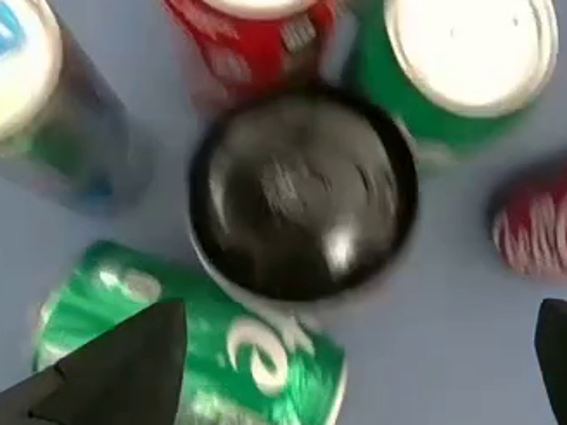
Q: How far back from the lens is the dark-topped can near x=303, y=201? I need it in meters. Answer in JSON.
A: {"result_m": 0.122}
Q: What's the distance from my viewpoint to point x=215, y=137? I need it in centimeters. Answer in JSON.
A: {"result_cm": 13.2}
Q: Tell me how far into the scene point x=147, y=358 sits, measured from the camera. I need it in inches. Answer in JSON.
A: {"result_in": 3.3}
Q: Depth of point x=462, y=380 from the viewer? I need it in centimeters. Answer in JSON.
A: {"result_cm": 27.4}
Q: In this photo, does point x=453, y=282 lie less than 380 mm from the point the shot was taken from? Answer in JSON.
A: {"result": true}
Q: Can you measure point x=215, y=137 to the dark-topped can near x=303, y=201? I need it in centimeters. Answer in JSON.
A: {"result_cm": 2.7}
